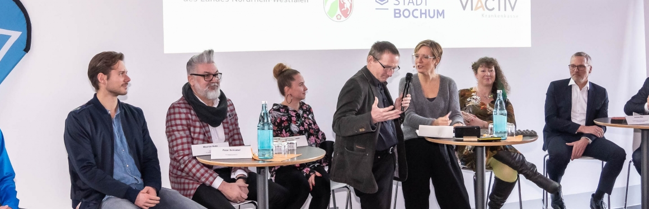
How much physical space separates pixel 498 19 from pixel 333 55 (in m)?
1.56

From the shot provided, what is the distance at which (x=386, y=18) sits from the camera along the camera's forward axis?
15.5 feet

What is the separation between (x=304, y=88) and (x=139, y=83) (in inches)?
43.4

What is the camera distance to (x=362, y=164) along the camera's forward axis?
9.85 feet

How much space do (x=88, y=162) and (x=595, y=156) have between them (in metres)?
3.49

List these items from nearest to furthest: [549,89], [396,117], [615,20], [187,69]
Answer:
[396,117] → [187,69] → [549,89] → [615,20]

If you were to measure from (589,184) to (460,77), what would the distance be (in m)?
1.79

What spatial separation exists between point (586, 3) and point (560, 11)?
0.30 meters

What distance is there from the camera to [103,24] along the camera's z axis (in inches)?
153

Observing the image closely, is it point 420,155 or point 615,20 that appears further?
point 615,20

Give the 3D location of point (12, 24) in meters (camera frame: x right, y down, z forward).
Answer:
(-1.90, -0.49, 3.65)

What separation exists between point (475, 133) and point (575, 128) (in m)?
1.83

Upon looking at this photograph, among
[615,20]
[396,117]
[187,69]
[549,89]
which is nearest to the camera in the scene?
[396,117]

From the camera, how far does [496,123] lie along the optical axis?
3119 mm

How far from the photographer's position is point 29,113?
3734 millimetres

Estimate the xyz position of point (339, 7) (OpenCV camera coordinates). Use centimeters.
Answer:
(11, -72, 454)

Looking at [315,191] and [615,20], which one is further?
[615,20]

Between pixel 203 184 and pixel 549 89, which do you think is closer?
pixel 203 184

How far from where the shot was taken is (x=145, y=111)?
4.06m

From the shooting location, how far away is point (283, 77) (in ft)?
13.1

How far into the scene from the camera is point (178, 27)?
4057mm

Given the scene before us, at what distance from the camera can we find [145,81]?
404 cm

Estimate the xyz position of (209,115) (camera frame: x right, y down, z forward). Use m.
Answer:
(-0.63, 0.06, 3.29)
